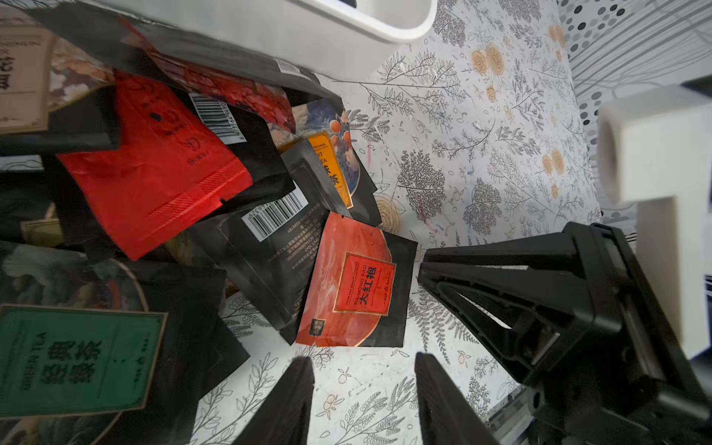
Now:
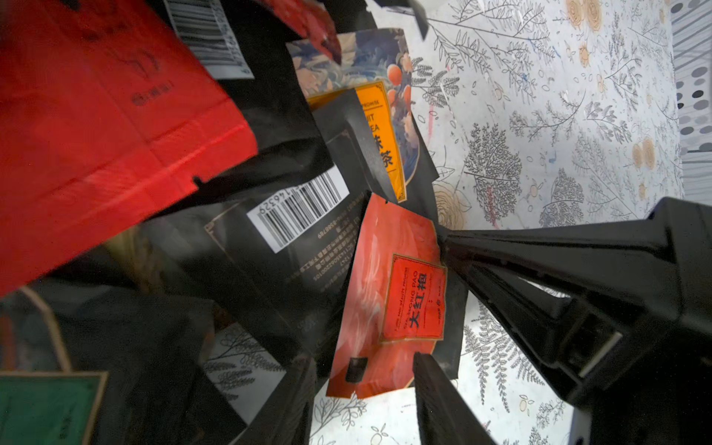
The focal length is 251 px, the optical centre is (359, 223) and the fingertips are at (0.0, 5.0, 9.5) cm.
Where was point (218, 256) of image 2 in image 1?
[225, 243]
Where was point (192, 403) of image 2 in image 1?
[216, 338]
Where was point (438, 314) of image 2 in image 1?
[385, 297]
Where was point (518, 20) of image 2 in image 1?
[433, 75]
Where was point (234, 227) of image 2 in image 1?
[233, 226]
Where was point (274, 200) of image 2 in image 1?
[258, 209]
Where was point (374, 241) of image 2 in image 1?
[332, 243]
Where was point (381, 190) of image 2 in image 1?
[332, 201]
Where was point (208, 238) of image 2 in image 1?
[219, 232]
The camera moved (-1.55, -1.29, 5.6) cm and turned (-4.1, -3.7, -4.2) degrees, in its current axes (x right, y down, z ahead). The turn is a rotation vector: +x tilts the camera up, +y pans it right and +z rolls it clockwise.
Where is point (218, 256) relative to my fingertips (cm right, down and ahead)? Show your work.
Match in image 1: (225, 243)
Lens distortion: small
Without the rotation = (225, 243) rotated by (4.1, 3.7, 4.2) degrees = (245, 216)
Shift in y = 216 − 256 = -40 px
Pixels from centre = 216 − 223 = -7 px
Depth = (focal length × move down − pixels from centre × move ahead) ÷ shift = (251 × (-1.29) − (-7) × 5.6) ÷ (-40) = (-323.79 − (-39.2)) ÷ (-40) = -284.59 ÷ (-40) = 7.1 cm
Right of the camera = (x − centre x) × depth ÷ focal length = (218 − 359) × 7.1 ÷ 251 = -4.0 cm
Down from the camera = (y − centre y) × depth ÷ focal length = (256 − 223) × 7.1 ÷ 251 = 0.9 cm
Offset = (right, down, depth) − fingertips = (-4.0, 0.9, 7.1) − (0.0, 5.0, 9.5) = (-4.0, -4.1, -2.4) cm
Would the fingertips close on that exact spot? no
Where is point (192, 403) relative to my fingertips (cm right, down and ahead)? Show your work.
Match in image 1: (216, 338)
Lens distortion: small
Without the rotation = (216, 338) rotated by (4.1, 3.7, 4.2) degrees = (233, 304)
Shift in y = 304 − 403 = -99 px
Pixels from centre = 304 − 223 = 81 px
Depth = (focal length × move down − pixels from centre × move ahead) ÷ shift = (251 × (-1.29) − 81 × 5.6) ÷ (-99) = (-323.79 − 453.6) ÷ (-99) = -777.39 ÷ (-99) = 7.9 cm
Right of the camera ≈ -5.3 cm
Down from the camera ≈ 5.3 cm
Offset = (right, down, depth) − fingertips = (-5.3, 5.3, 7.9) − (0.0, 5.0, 9.5) = (-5.3, 0.3, -1.6) cm
Would the fingertips close on that exact spot? no
